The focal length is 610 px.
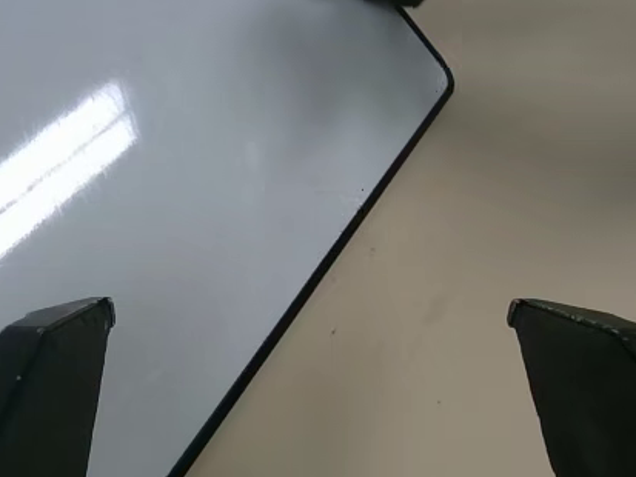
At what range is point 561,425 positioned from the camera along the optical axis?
0.090 metres

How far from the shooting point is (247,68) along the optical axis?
25.1 cm

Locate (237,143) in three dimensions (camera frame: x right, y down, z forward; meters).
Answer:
(-0.031, -0.037, 0.236)

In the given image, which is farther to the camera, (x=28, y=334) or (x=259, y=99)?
(x=259, y=99)

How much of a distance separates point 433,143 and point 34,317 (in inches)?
9.70

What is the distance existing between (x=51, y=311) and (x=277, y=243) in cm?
15.0

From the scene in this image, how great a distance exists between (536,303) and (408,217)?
0.548 feet

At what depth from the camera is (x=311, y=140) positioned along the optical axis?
0.260 meters

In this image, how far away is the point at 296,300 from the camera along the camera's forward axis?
0.764 feet

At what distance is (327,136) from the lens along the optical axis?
266 mm

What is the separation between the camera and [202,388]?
0.652ft

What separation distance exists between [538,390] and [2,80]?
0.583ft

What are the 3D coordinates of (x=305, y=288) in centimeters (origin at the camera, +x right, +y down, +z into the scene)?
(-0.5, 2.0, 23.7)

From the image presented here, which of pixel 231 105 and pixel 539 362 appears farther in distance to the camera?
pixel 231 105

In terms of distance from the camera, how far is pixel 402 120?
0.980 feet

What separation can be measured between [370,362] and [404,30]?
0.605 feet

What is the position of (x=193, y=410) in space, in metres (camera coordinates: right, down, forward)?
(-0.041, 0.056, 0.194)

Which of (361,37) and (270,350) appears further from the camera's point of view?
(361,37)

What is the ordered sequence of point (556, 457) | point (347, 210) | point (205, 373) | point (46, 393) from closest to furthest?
point (46, 393) → point (556, 457) → point (205, 373) → point (347, 210)

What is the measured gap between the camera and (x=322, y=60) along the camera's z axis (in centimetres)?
27.8

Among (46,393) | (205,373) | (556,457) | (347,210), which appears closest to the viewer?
(46,393)

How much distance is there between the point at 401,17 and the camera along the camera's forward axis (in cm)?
32.1

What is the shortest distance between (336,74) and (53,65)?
5.03 inches
